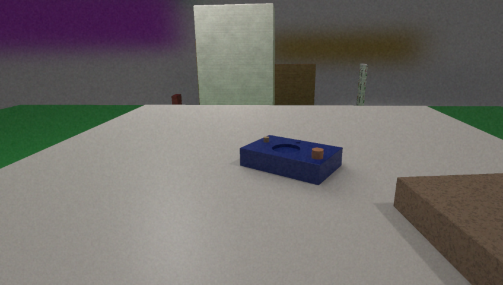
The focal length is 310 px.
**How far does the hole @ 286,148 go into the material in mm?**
5

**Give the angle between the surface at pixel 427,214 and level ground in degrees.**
90

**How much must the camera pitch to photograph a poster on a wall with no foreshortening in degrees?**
17

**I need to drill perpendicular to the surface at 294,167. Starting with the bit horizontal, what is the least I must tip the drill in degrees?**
0

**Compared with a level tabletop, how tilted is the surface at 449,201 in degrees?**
0

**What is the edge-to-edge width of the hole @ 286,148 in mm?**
39

